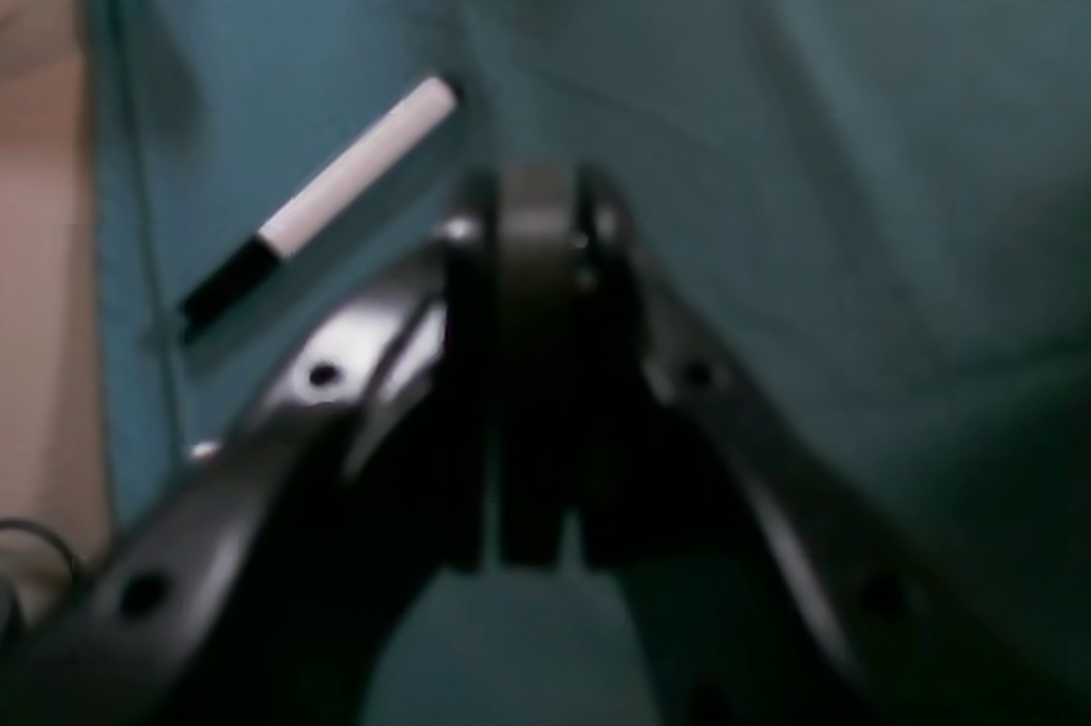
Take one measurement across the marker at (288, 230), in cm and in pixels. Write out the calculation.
Actual size ≈ 14.4 cm
Opposite edges: (183, 326), (450, 84)
Apparent size = √((450 - 183)² + (326 - 84)²) = 360 px
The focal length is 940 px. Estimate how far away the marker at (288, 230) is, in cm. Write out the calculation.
Depth = focal length × actual size / apparent size = 940 × 14.4 / 360 = 37.6 cm
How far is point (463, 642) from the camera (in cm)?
30.0
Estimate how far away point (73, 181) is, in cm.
38.3
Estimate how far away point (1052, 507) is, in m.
0.312
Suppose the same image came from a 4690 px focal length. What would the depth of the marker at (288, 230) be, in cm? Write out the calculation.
Depth = focal length × actual size / apparent size = 4690 × 14.4 / 360 = 187.6 cm
